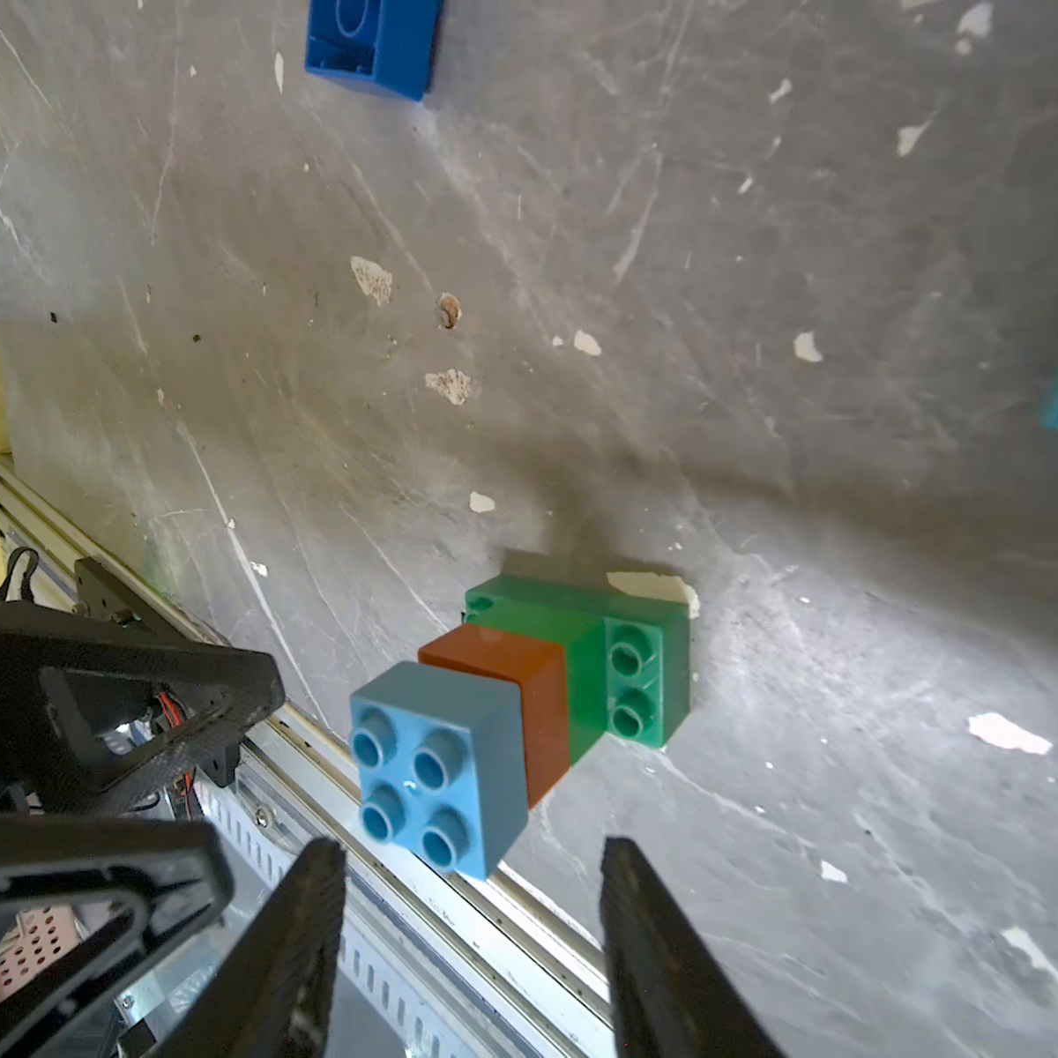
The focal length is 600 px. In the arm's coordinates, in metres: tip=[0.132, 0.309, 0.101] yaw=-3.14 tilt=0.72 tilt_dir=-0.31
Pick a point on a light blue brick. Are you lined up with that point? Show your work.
Light blue brick: at (436, 721)
Where the gripper would land if lowered vertically: (653, 684)
Offset right in the picture ≈ -0.020 m
Offset up in the picture ≈ 0.010 m (as if seen from straight overhead; perspective puts the point's pixel below the landing spot)
Picture right, in the arm's axes = (cos(yaw), sin(yaw)) = (cos(-3.14), sin(-3.14)) = (-1.000, -0.002)
Picture up, in the arm's axes = (-sin(yaw), cos(yaw)) = (0.002, -1.000)
Move = offset right × picture right + offset up × picture up = -0.020 × (-1.000, -0.002) + 0.010 × (0.002, -1.000) = (0.020, -0.010) m
Target = tip + move = (0.132, 0.309) + (0.020, -0.010) = (0.152, 0.299) m
Distance to move = √(0.020² + (-0.010)²) = 0.022 m
Lined up (within 0.02 m)? 0.022 ≥ 0.02, so no
